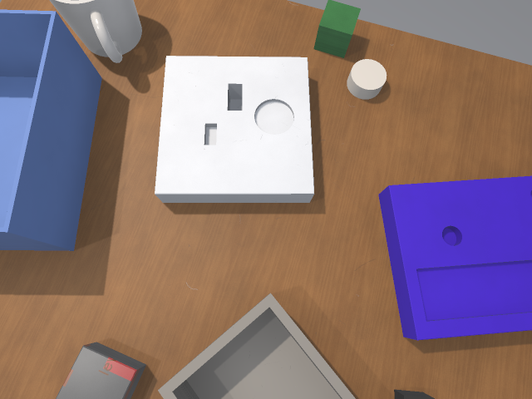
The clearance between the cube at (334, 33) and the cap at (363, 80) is 19 millimeters.
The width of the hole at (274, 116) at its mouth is 36 millimeters.
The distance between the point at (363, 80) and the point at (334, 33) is 54 millimeters.
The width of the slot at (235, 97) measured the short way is 13 millimeters.
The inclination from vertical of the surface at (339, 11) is 90 deg.
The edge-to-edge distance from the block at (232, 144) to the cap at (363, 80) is 44 millimeters.
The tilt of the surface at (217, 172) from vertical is 90 deg.
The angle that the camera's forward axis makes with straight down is 16 deg.
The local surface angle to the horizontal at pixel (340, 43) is 90 deg.
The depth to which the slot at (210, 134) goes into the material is 7 millimeters.
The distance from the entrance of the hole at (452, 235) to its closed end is 9 millimeters.
